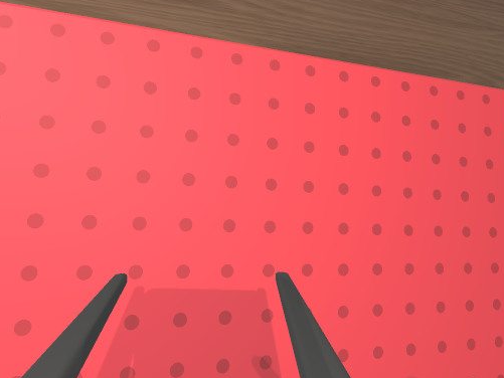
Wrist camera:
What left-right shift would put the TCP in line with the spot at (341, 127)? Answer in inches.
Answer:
right 2.9 inches
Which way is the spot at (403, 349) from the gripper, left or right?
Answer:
right
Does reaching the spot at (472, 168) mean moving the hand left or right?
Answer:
right
